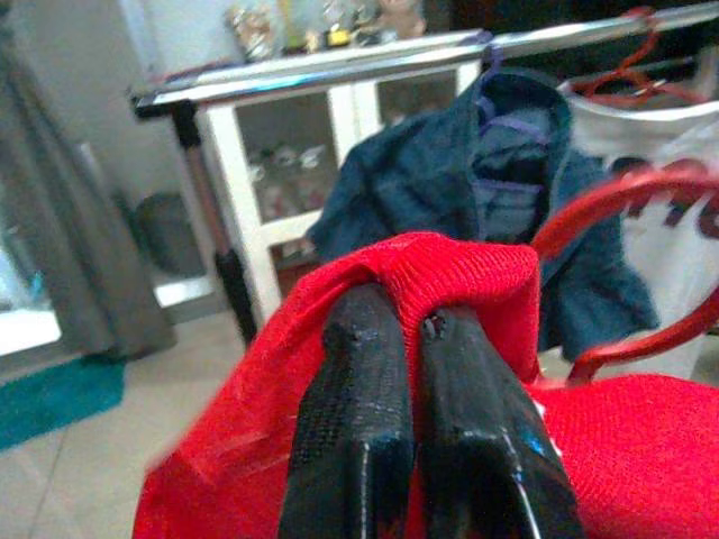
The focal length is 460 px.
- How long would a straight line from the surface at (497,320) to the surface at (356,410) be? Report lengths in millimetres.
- 47mm or so.
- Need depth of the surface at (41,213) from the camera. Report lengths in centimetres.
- I'd estimate 114.8cm.
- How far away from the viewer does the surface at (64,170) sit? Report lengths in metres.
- 1.147m from the camera.
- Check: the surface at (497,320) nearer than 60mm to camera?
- no
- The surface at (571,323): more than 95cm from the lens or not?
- no
